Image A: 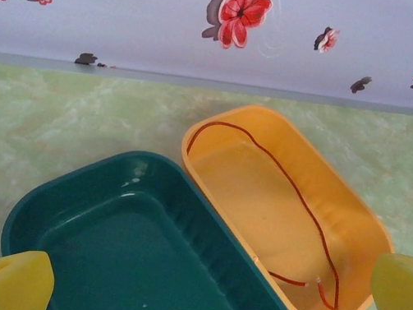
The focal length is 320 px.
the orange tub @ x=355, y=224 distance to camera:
37.8 cm
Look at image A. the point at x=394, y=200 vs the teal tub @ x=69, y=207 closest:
the teal tub @ x=69, y=207
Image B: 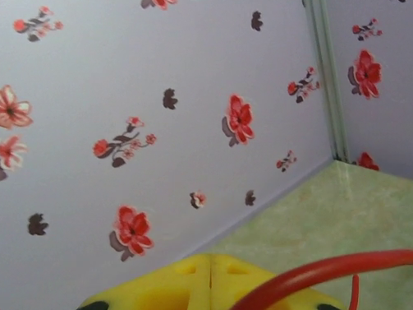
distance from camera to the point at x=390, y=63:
69.2 cm
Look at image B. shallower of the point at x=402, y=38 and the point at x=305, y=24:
the point at x=402, y=38
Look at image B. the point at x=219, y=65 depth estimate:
68.6 cm
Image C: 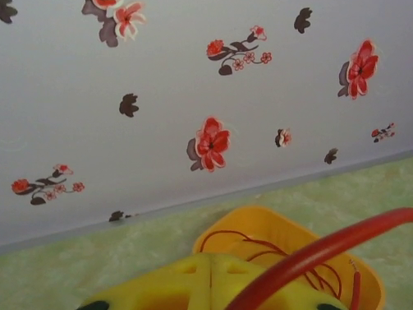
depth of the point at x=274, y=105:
62.1 cm
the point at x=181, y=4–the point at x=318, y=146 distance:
41.9 cm
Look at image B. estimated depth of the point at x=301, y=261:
59.8 cm
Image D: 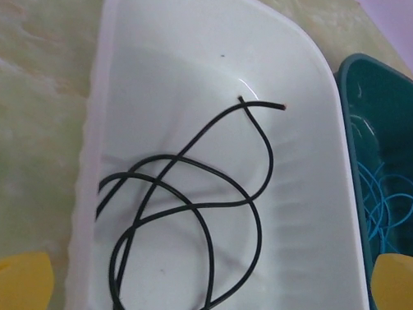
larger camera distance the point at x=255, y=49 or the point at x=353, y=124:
the point at x=353, y=124
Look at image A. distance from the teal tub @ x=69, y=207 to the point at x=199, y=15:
30.3 cm
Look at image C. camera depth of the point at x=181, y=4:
48.4 cm
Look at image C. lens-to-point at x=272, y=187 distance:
70.3 cm
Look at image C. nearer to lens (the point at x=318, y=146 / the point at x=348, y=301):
the point at x=348, y=301
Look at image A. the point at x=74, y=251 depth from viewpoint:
30.6 cm
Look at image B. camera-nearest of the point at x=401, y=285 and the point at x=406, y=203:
the point at x=401, y=285
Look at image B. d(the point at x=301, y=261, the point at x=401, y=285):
16.2 cm
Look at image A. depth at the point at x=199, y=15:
44.4 cm
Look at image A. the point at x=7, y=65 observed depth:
41.4 cm
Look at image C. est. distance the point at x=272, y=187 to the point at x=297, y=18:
34.2 cm
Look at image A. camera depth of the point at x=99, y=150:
38.2 cm
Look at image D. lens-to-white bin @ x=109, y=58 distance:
13.2 cm
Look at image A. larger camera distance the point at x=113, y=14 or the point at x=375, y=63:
the point at x=375, y=63
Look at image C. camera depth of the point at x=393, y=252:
53.2 cm
